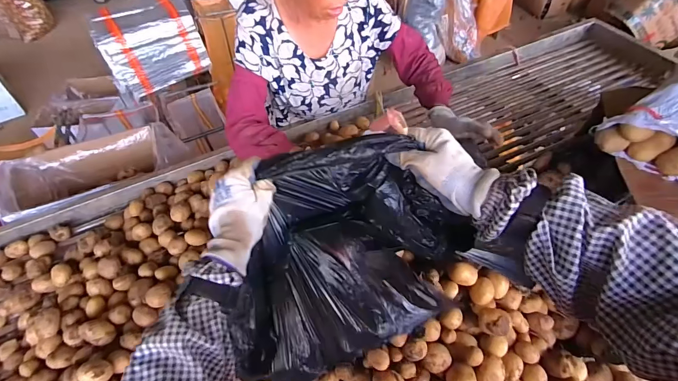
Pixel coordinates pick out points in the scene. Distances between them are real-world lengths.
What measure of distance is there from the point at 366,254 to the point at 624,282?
0.298 meters

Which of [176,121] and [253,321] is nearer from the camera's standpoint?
[253,321]

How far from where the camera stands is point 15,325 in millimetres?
768

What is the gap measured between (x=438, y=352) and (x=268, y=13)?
2.394 feet

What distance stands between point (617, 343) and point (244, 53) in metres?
0.770

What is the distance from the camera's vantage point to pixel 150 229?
0.811 meters

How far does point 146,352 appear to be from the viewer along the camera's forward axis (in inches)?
12.41

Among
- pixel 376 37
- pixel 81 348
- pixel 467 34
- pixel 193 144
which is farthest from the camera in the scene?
pixel 467 34

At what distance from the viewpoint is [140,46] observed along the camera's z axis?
1.874 m

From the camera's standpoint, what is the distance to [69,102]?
219.5 cm

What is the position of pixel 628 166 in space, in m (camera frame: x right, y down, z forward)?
(0.488, -0.040, 0.576)

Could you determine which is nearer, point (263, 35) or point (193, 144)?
point (263, 35)

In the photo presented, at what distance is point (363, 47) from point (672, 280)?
0.750 metres

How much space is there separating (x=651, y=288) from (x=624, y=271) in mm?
21

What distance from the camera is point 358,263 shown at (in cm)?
50.5

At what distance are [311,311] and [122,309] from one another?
43.4 centimetres

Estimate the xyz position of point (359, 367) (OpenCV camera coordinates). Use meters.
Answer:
(0.033, 0.279, 0.531)

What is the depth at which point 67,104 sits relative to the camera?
2199 millimetres

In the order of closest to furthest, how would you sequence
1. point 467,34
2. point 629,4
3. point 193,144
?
point 193,144, point 629,4, point 467,34

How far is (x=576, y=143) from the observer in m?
0.712

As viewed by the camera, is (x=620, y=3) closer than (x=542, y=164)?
No

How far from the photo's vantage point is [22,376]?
2.088ft

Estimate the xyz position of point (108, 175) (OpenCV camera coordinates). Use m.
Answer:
(-0.787, -0.048, 1.200)
